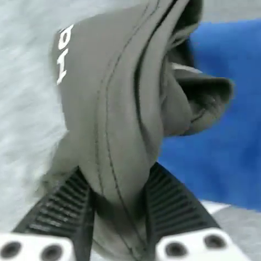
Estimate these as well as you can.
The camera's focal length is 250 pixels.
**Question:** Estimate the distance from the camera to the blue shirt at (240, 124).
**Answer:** The depth is 259 millimeters.

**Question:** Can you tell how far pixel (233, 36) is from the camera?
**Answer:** About 253 millimeters.

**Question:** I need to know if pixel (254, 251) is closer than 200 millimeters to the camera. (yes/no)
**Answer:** No

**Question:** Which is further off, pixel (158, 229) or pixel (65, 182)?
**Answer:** Pixel (65, 182) is further away.

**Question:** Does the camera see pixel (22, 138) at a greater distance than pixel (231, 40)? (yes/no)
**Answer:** Yes

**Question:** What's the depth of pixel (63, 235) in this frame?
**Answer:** 82 millimeters or so.

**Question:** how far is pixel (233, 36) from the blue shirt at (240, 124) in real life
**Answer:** It comes to 91 millimeters.

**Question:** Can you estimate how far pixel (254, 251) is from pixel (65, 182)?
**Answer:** About 263 millimeters, straight-line.

